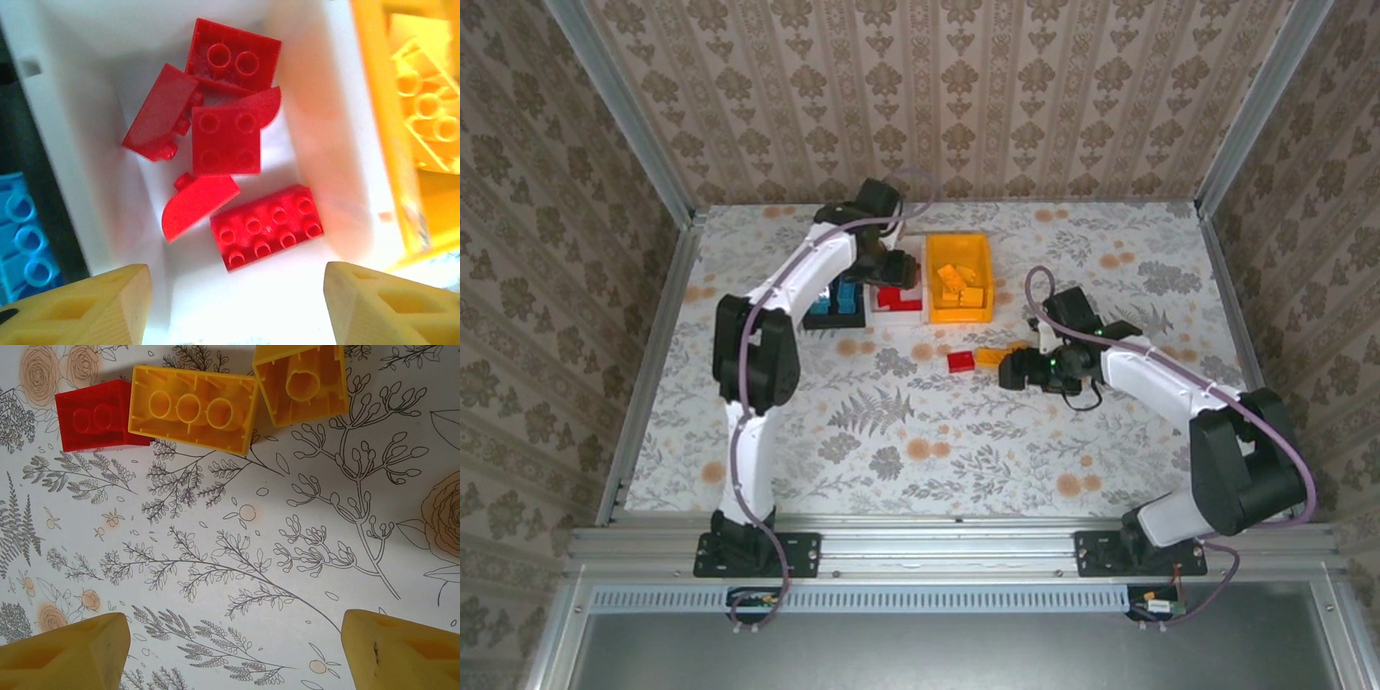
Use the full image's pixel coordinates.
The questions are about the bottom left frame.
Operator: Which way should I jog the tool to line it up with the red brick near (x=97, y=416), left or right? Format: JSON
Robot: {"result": "left"}
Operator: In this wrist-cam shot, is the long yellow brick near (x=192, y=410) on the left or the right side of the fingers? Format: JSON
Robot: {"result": "left"}
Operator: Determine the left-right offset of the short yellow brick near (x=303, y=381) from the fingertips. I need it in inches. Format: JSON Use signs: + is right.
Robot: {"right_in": 1.1}
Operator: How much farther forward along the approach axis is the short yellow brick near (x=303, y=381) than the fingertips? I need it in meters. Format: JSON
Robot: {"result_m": 0.054}
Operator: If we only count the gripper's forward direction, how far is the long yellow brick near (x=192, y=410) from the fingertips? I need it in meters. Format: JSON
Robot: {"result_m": 0.069}
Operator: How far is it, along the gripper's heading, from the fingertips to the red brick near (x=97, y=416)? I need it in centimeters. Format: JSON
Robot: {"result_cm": 8.8}
